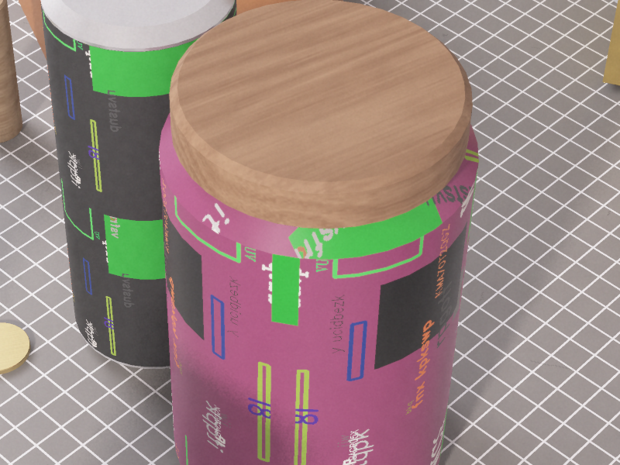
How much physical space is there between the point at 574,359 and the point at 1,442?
0.182 metres

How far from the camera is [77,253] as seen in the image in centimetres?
49.5

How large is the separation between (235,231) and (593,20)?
30.7cm

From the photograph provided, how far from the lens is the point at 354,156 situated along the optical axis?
0.386m

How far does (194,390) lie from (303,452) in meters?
0.034

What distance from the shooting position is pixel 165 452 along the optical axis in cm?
49.7

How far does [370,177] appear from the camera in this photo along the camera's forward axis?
1.250 ft

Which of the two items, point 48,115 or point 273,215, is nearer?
point 273,215

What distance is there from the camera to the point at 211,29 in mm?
420

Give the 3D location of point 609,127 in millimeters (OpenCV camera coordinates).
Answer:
(111, -39, 611)

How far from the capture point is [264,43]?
0.416 m

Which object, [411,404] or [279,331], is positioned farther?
[411,404]

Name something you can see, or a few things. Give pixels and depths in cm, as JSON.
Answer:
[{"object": "jar", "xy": [315, 236], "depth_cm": 39.0}]

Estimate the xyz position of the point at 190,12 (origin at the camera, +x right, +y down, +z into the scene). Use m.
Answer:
(-0.031, -0.058, 0.433)

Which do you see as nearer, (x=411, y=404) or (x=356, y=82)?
(x=356, y=82)

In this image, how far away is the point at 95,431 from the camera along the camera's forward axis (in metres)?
0.502

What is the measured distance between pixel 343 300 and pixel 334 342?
15mm

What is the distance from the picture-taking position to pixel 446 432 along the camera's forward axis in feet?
1.658
